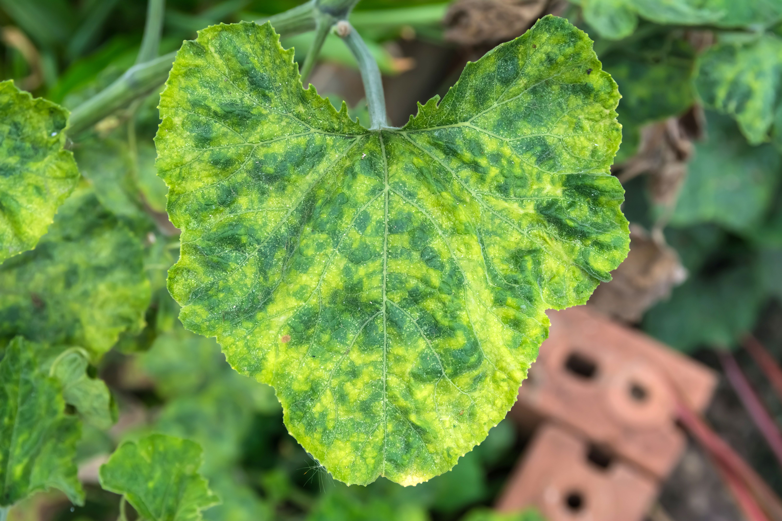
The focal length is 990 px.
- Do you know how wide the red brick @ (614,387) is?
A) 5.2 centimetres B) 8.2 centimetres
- B
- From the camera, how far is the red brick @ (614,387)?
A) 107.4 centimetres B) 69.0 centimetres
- B
